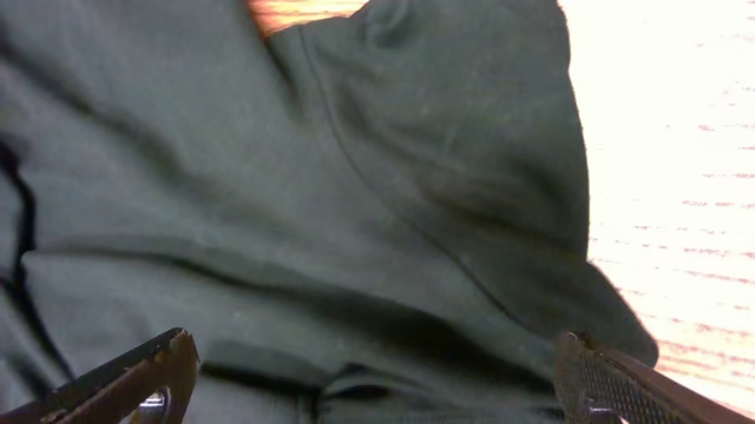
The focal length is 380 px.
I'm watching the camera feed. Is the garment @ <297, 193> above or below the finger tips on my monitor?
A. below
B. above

B

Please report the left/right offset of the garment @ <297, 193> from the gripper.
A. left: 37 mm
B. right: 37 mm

A

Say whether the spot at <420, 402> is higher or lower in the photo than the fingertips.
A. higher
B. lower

B

